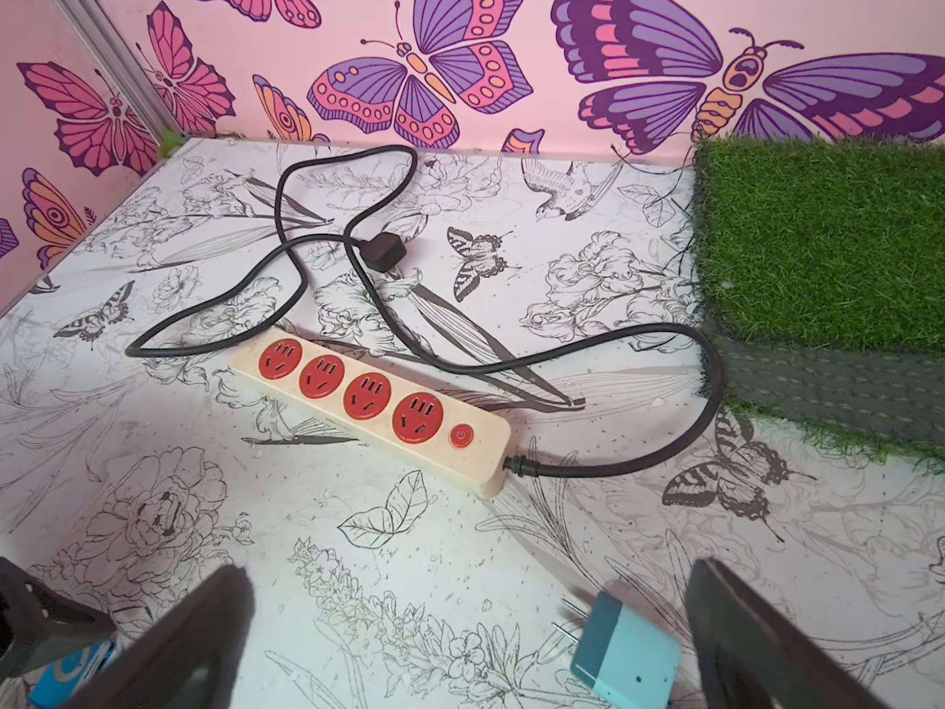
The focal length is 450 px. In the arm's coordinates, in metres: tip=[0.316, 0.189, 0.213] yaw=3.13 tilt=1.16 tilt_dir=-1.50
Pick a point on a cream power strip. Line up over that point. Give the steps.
Cream power strip: pixel (453, 439)
Spot straight below the gripper: (538, 681)
Error right in the picture ≈ -0.042 m
Error up in the picture ≈ 0.122 m
Picture right, in the arm's axes = (cos(yaw), sin(yaw)) = (cos(3.13), sin(3.13)) = (-1.000, 0.012)
Picture up, in the arm's axes = (-sin(yaw), cos(yaw)) = (-0.012, -1.000)
Move = error right · picture right + error up · picture up = -0.042 · (-1.000, 0.012) + 0.122 · (-0.012, -1.000) = (0.041, -0.123) m
Goal = tip + move = (0.316, 0.189) + (0.041, -0.123) = (0.357, 0.066) m
Distance to move = √(0.041² + (-0.123)²) = 0.130 m
Lined up before the move (within 0.02 m)? 0.130 ≥ 0.02, so no
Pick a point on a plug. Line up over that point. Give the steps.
Plug: pixel (627, 657)
Spot straight below the gripper: (538, 681)
Error right in the picture ≈ 0.048 m
Error up in the picture ≈ 0.007 m
Picture right, in the arm's axes = (cos(yaw), sin(yaw)) = (cos(3.13), sin(3.13)) = (-1.000, 0.012)
Picture up, in the arm's axes = (-sin(yaw), cos(yaw)) = (-0.012, -1.000)
Move = error right · picture right + error up · picture up = 0.048 · (-1.000, 0.012) + 0.007 · (-0.012, -1.000) = (-0.048, -0.006) m
Goal = tip + move = (0.316, 0.189) + (-0.048, -0.006) = (0.268, 0.183) m
Distance to move = √((-0.048)² + (-0.006)²) = 0.048 m
Lined up before the move (within 0.02 m)? 0.048 ≥ 0.02, so no
